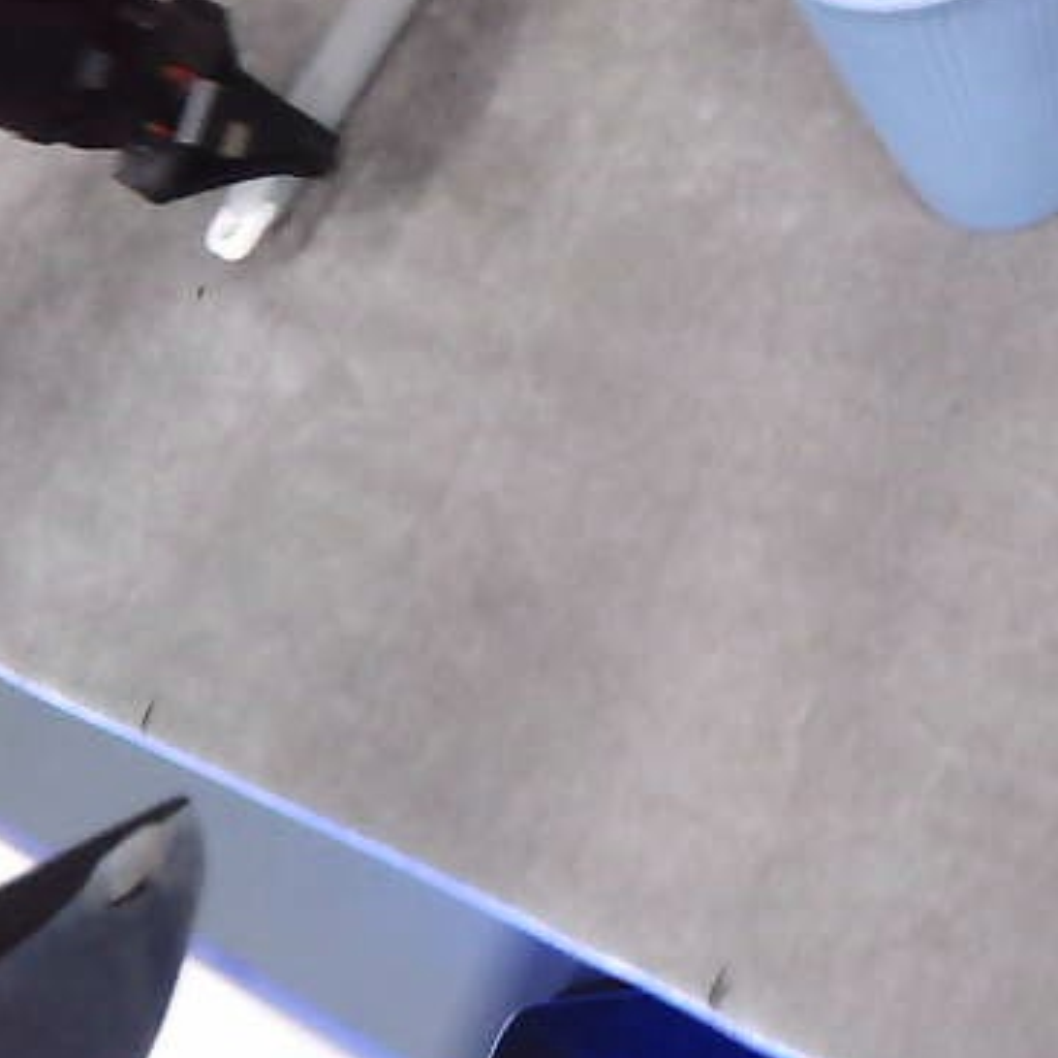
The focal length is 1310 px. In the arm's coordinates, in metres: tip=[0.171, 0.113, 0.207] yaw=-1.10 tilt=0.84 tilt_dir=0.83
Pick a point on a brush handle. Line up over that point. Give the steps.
Brush handle: at (367, 18)
Going straight down, the gripper lands at: (969, 1011)
Gap right in the image ≈ -0.189 m
Gap up in the image ≈ 0.354 m
Image right, in the arm's axes = (cos(yaw), sin(yaw)) = (cos(-1.10), sin(-1.10)) = (0.454, -0.891)
Image up, in the arm's axes = (-sin(yaw), cos(yaw)) = (0.891, 0.454)
Move = gap right × image right + gap up × image up = -0.189 × (0.454, -0.891) + 0.354 × (0.891, 0.454) = (0.230, 0.329) m
Target = tip + move = (0.171, 0.113) + (0.230, 0.329) = (0.401, 0.442) m
Length of the move = √(0.230² + 0.329²) = 0.401 m
Lined up to begin with (within 0.02 m)? 0.401 ≥ 0.02, so no
